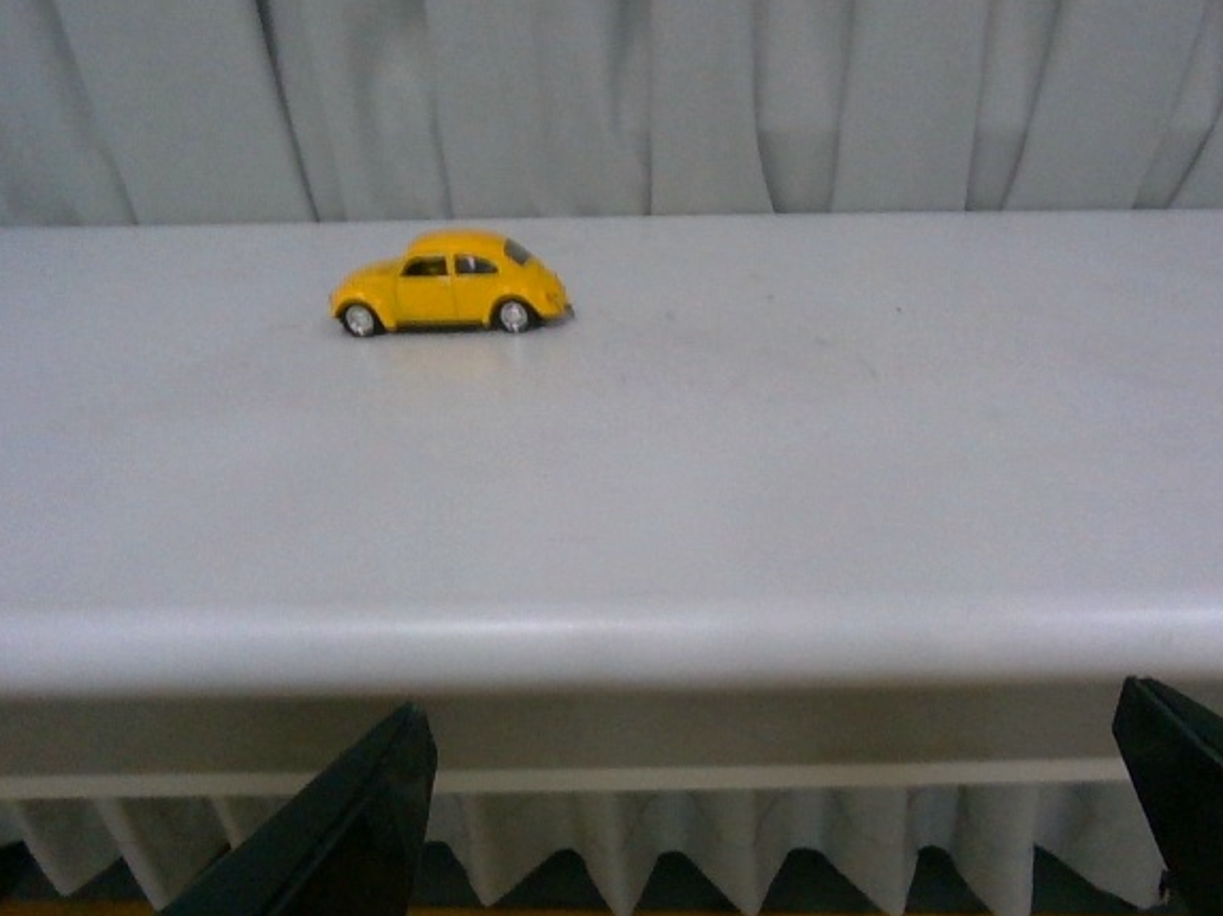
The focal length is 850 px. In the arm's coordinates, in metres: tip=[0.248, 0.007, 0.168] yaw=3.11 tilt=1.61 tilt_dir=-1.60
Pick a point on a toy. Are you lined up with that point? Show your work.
Toy: pixel (457, 278)
Where the gripper would land if lowered vertically: below the image
Offset right in the image ~ -0.121 m
Offset up in the image ~ 0.373 m
Image right, in the arm's axes = (cos(yaw), sin(yaw)) = (cos(3.11), sin(3.11)) = (-1.000, 0.032)
Image up, in the arm's axes = (-sin(yaw), cos(yaw)) = (-0.032, -1.000)
Move = offset right * image right + offset up * image up = -0.121 * (-1.000, 0.032) + 0.373 * (-0.032, -1.000) = (0.109, -0.377) m
Goal = tip + move = (0.248, 0.007) + (0.109, -0.377) = (0.357, -0.370) m
Distance to move = sqrt(0.109**2 + (-0.377)**2) = 0.392 m
Lined up (within 0.02 m)? 0.392 >= 0.02, so no
